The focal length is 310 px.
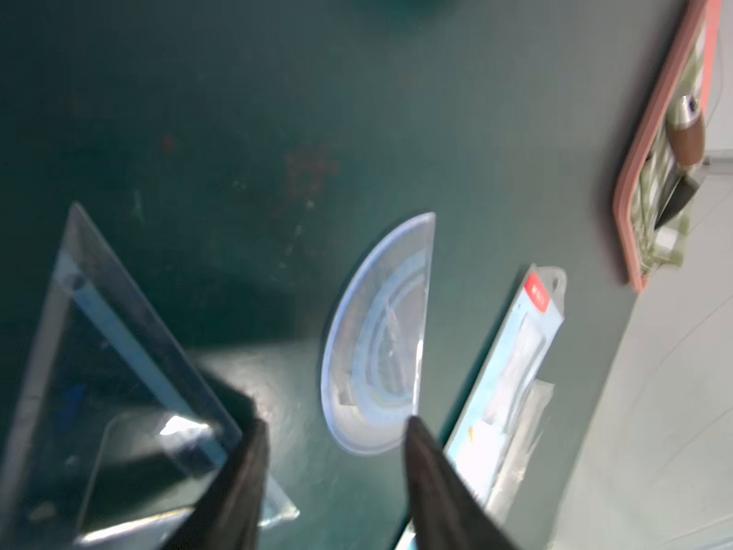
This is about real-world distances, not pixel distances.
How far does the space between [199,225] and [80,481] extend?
60 millimetres

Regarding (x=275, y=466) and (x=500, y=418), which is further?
(x=500, y=418)

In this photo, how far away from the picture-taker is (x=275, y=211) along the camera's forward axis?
0.08 m

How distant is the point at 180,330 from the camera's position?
0.232ft

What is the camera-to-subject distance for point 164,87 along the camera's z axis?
0.185 feet

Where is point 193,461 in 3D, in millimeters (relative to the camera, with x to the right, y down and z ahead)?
(-48, 48, 82)

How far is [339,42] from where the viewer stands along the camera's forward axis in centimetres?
8.0

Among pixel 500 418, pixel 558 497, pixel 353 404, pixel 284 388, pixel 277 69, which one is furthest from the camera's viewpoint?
pixel 558 497

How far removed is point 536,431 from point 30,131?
15.85 inches

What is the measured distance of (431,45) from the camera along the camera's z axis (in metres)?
0.10

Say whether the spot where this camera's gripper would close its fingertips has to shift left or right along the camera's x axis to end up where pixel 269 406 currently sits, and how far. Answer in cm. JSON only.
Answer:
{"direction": "left", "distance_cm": 2.0}

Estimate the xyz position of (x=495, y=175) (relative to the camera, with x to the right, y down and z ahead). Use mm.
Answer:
(60, -45, 153)

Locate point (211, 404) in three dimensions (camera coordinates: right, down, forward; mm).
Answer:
(-43, 33, 81)

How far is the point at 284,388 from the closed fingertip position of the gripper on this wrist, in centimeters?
2.1

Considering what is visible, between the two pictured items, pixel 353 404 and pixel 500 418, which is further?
pixel 500 418

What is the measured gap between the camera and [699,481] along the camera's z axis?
574 mm

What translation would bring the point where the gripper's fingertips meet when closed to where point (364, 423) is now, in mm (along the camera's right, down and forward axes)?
(9, 11, 37)

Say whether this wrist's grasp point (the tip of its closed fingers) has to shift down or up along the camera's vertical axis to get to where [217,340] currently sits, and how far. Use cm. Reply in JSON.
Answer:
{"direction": "up", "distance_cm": 3.2}

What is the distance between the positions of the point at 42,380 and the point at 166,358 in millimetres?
22

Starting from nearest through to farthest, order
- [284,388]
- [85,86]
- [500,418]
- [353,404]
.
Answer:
[85,86] → [284,388] → [353,404] → [500,418]

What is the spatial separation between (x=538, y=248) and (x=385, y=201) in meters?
0.15

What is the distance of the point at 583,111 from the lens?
0.679ft

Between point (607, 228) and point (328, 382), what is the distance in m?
0.33

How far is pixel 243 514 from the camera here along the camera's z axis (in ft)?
0.24

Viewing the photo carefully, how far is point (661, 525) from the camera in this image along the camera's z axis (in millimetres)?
594

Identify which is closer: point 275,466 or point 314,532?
point 275,466

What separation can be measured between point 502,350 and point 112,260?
0.21 metres
